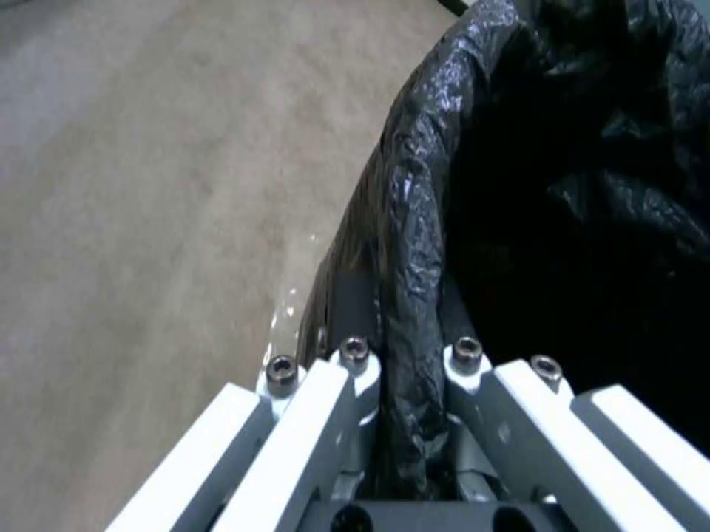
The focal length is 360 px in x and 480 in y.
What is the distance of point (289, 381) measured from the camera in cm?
9.0

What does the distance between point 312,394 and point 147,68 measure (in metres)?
0.690

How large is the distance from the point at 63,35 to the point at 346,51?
0.600m

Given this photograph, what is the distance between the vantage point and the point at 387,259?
0.328ft

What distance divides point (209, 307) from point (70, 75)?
35.2 cm

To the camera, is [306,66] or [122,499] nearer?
[122,499]

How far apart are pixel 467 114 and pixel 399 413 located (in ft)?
0.262

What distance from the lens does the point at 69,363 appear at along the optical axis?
37.9cm

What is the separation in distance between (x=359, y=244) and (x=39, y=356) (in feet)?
1.372

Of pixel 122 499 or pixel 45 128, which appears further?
pixel 45 128

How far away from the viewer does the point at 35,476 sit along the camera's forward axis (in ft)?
1.085

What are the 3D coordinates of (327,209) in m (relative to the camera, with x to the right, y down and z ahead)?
(-0.052, -0.074, 0.653)

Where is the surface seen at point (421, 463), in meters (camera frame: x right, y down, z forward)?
(0.015, 0.036, 0.086)

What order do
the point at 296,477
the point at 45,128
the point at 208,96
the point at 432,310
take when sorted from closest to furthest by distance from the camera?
the point at 296,477 → the point at 432,310 → the point at 45,128 → the point at 208,96

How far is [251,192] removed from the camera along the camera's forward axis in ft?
1.939

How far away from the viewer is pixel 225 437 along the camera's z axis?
72 mm

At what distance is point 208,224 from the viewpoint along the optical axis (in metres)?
0.529

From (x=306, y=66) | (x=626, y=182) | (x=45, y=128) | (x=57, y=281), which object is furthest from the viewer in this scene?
(x=306, y=66)

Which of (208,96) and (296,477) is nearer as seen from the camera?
(296,477)

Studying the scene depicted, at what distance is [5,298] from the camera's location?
37.8 centimetres

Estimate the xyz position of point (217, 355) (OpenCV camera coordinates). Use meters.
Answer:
(-0.174, 0.086, 0.451)

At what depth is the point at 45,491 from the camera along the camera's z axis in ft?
1.080

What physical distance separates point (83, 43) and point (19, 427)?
46.1 cm
